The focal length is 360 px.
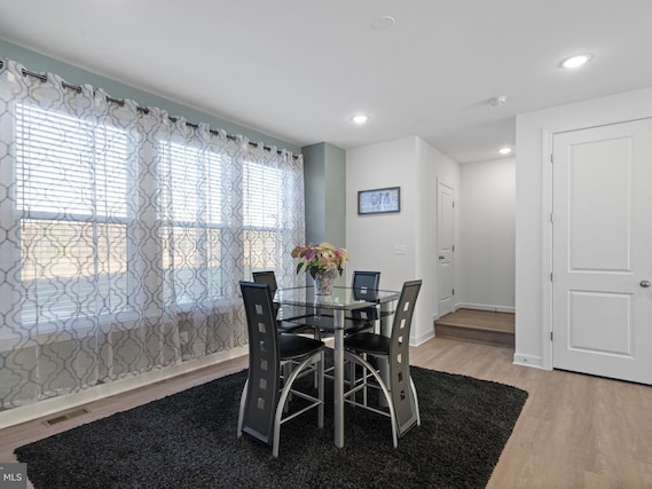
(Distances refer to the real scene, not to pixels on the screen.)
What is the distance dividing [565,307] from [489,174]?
9.29ft

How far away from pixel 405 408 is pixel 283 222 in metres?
2.66

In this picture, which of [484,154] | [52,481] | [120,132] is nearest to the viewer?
[52,481]

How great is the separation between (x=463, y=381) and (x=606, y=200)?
205cm

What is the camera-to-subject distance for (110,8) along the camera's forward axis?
201cm

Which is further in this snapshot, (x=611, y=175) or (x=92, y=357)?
(x=611, y=175)

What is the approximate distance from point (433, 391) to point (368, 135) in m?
2.95

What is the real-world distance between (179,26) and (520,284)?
3.70m

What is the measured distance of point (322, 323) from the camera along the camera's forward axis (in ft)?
8.49

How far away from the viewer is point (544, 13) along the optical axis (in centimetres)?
211

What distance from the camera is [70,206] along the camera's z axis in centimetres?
251

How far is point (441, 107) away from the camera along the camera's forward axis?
3503mm

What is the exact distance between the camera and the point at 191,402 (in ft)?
8.67

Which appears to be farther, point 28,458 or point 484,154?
point 484,154

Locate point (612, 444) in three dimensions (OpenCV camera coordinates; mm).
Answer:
(1693, 1188, 2171)

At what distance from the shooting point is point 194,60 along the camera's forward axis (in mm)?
2579

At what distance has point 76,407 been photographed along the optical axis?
8.43ft

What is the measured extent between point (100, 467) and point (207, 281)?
70.9 inches

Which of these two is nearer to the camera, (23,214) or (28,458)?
(28,458)

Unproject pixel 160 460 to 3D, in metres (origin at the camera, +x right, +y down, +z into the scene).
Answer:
(-0.91, 1.19, 1.92)

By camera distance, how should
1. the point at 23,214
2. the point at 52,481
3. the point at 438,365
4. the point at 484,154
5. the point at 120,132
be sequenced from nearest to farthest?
the point at 52,481, the point at 23,214, the point at 120,132, the point at 438,365, the point at 484,154

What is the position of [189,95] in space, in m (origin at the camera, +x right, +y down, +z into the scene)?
(-1.24, -1.35, 3.18)

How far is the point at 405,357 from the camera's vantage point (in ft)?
7.54
